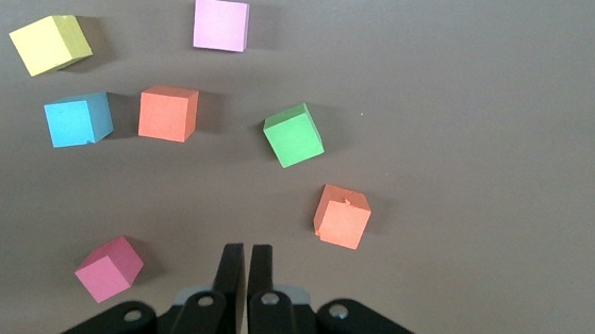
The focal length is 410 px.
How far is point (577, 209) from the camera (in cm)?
60.9
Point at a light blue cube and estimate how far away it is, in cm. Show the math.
Pixel: (78, 118)
Opposite edges: (74, 95), (84, 143)
Span in pixels = √((84 − 74)² + (143 − 95)²) = 49 px
Actual span ≈ 6.5 cm
Distance from the camera = focal length × actual span / span in pixels = 410 × 6.5 / 49 = 54.4 cm
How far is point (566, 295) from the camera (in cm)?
64.4
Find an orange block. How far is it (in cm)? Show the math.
Pixel: (343, 213)
Opposite edges: (333, 243), (350, 190)
Span in pixels = √((350 − 333)² + (243 − 190)²) = 56 px
Actual span ≈ 7.8 cm
Distance from the camera = focal length × actual span / span in pixels = 410 × 7.8 / 56 = 57.1 cm
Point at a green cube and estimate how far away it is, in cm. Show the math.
Pixel: (291, 131)
Opposite edges: (283, 112), (303, 160)
Span in pixels = √((303 − 283)² + (160 − 112)²) = 52 px
Actual span ≈ 7.0 cm
Distance from the camera = focal length × actual span / span in pixels = 410 × 7.0 / 52 = 55.2 cm
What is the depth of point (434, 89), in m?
0.574
